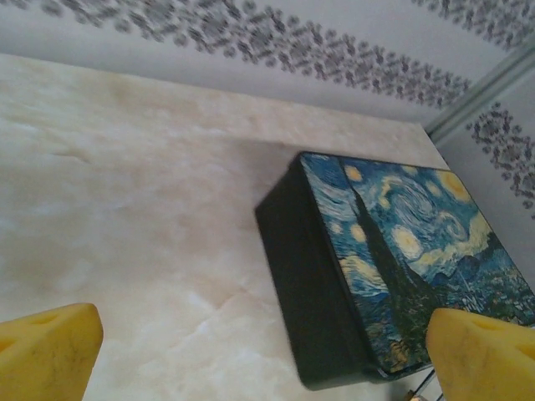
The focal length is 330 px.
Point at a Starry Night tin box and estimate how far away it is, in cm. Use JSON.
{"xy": [374, 244], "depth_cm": 25.5}
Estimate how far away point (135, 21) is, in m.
0.33
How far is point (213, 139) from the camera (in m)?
0.36
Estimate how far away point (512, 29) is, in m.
0.51
